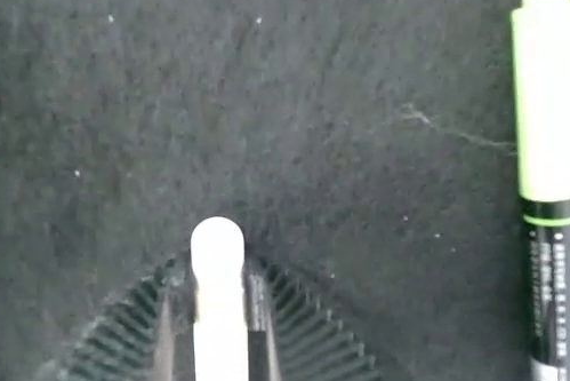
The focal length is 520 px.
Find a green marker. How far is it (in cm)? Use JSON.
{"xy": [554, 44], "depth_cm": 10.1}
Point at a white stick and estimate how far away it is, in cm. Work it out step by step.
Position in the image: (217, 239)
Edges: (194, 349), (247, 347)
Span in pixels = √((247 − 194)² + (349 − 347)²) = 53 px
Actual span ≈ 1.2 cm
Distance from the camera = focal length × actual span / span in pixels = 520 × 1.2 / 53 = 11.8 cm
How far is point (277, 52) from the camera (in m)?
0.11
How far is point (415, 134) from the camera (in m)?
0.11
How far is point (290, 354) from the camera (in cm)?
9.4
